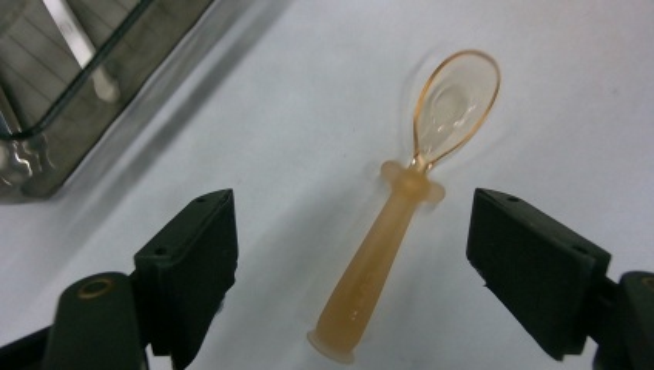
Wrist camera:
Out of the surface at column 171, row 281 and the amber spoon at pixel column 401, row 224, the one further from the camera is the amber spoon at pixel column 401, row 224.
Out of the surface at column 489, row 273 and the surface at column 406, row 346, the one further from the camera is the surface at column 406, row 346.
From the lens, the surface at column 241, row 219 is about 0.144 metres away.
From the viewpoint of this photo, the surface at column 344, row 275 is 0.138 metres away.
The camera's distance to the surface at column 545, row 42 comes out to 0.142 metres.
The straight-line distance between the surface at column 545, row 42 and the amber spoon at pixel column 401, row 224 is 0.100 metres.
